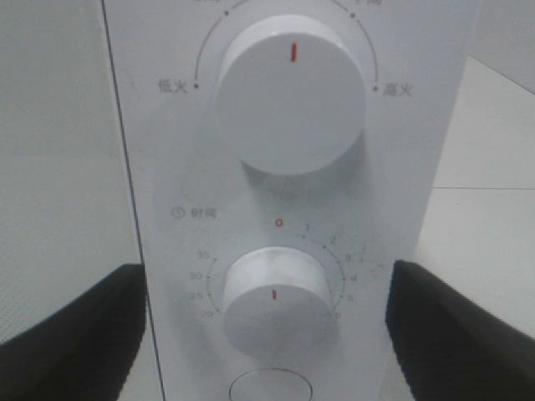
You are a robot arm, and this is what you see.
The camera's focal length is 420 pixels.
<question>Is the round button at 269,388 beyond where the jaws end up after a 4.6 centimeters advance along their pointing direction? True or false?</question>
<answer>False.</answer>
